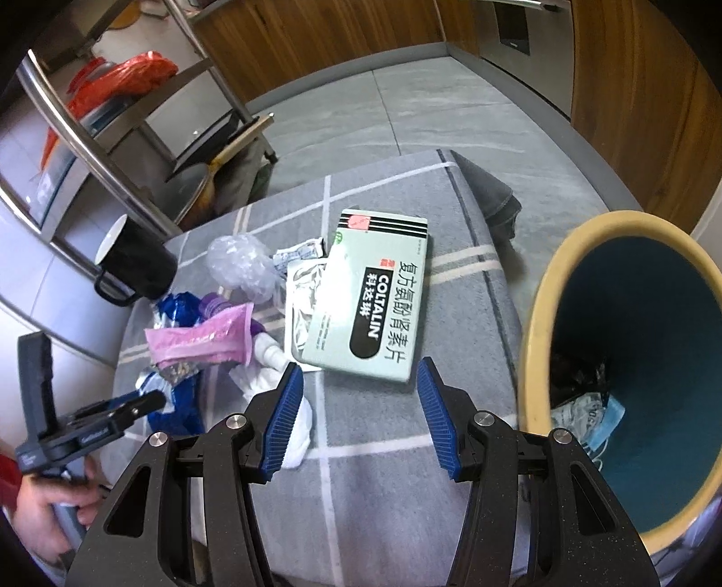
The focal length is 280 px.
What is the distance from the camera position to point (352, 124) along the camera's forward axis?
83.2 centimetres

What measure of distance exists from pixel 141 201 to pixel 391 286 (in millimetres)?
423

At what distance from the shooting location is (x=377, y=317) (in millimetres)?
180

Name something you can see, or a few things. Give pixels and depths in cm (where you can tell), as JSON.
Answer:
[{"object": "bin", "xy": [533, 343], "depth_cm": 13.0}, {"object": "green medicine box", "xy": [375, 307], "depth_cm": 18.3}, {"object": "metal rack", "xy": [90, 136]}]

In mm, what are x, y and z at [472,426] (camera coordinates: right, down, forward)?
(34, 39, 74)

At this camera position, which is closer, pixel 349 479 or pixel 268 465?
pixel 268 465

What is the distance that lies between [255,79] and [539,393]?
175.0cm

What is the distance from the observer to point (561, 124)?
45.9cm

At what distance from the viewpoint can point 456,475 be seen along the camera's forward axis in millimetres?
64

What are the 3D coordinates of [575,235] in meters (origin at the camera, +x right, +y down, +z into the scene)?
(0.149, -0.044, 0.148)

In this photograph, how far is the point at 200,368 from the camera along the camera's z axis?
211mm

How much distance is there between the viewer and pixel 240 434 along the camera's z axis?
69 millimetres

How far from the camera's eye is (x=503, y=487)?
0.160 feet

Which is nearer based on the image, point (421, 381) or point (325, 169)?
point (421, 381)

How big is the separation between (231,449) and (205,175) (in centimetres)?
62.0

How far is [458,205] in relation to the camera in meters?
0.230

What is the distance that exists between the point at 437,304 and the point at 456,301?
1.4 cm

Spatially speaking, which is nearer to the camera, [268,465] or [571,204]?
[268,465]
